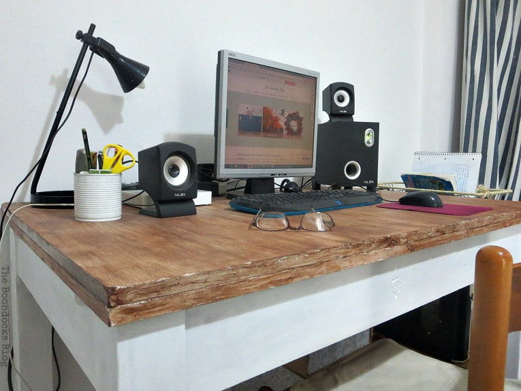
Prompt: Is the computer monitor more than 0.26 m wide, edge to edge?
Response: yep

Prompt: Estimate the camera's range to the computer monitor. Report lengths in metres. Roughly is fine.
Response: roughly 1.4 m

Prompt: between the eyeglasses and the black desk lamp which is further from camera
Response: the black desk lamp

Prompt: check: width of the pen holder tin can < 0.05 m?
Response: nope

